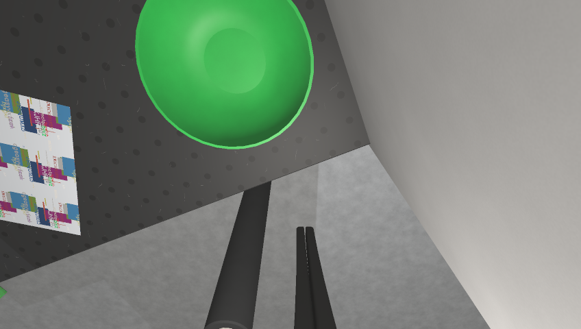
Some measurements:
Taking depth into account, what's the distance between the bowl @ (225,67) and the surface at (351,282)?
[a] 2.772 m [b] 1.591 m
[b] 1.591 m
The surface at (251,143) is how far from the camera?
[a] 0.143 m [b] 0.066 m [c] 0.309 m [d] 0.031 m
[c] 0.309 m
Is the bowl @ (225,67) more in the foreground than the surface at (458,284)?
[a] No [b] Yes
[b] Yes
Measure how much further back the surface at (453,284) is relative to the surface at (357,160).
[a] 0.690 m [b] 0.091 m [c] 0.352 m [d] 0.179 m
[c] 0.352 m
Report the depth value at the surface at (40,248).
[a] 0.446 m [b] 0.273 m
[a] 0.446 m
Estimate the real-world distance between the surface at (251,143) and the surface at (18,181).
[a] 0.352 m [b] 0.197 m
[a] 0.352 m
What's the depth to the surface at (18,181)?
[a] 0.202 m [b] 0.391 m
[b] 0.391 m
